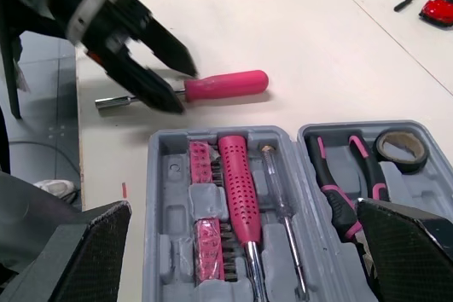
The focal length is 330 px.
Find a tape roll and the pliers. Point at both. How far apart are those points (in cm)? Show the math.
Tape roll: at (398, 147), depth ≈ 28.8 cm
Pliers: at (345, 222), depth ≈ 23.8 cm
Offset in the image plane ≈ 8.9 cm
Depth offset = 28.8 − 23.8 = 5.0 cm
Straight-line distance = √(offset in the image plane² + depth offset²) = √(8.9² + 5.0²) = 10.2 cm
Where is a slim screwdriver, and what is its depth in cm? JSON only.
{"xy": [408, 0], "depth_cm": 46.2}
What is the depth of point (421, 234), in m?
0.07
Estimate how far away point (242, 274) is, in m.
0.22
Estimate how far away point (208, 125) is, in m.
0.32
